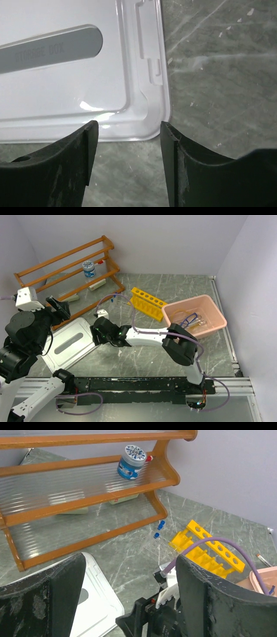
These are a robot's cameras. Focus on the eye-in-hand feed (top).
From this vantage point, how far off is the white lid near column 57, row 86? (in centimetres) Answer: About 21.5 centimetres
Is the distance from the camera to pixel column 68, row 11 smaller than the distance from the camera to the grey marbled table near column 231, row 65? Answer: No
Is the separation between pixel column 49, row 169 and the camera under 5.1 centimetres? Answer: No
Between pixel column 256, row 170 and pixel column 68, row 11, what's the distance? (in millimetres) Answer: About 226 millimetres
